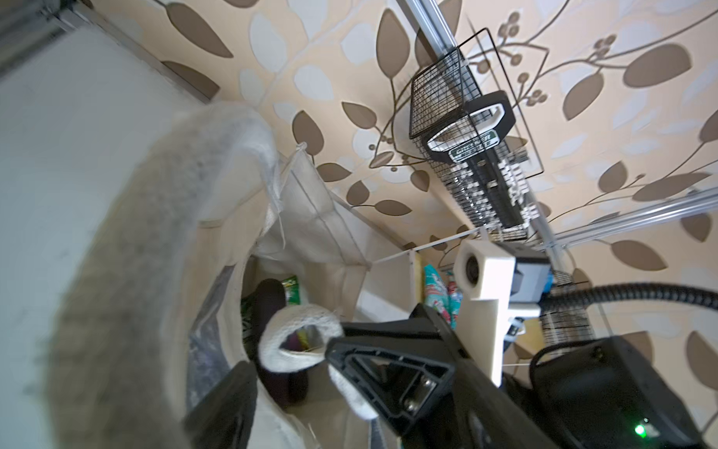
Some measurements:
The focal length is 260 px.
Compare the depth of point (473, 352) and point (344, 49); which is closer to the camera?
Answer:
point (473, 352)
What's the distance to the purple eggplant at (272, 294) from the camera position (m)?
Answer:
0.380 m
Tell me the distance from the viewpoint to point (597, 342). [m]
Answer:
0.178 m
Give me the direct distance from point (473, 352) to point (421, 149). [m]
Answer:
0.328 m
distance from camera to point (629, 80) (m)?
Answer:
0.475 m
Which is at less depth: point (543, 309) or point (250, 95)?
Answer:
point (543, 309)
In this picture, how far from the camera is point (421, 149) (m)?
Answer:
0.436 m
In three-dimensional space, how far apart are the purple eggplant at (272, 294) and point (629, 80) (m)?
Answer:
0.713 m
